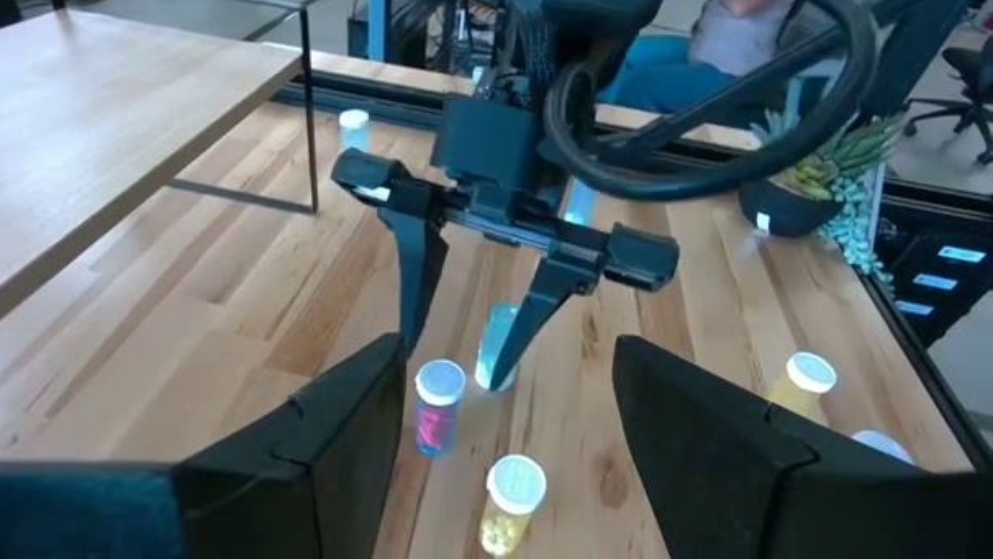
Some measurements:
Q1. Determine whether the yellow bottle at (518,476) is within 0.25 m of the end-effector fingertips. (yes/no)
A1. yes

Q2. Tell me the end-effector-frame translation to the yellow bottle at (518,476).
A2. right 0.011 m, down 0.122 m, forward 0.105 m

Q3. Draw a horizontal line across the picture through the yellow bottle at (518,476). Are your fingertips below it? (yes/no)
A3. no

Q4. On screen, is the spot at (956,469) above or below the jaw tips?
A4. below

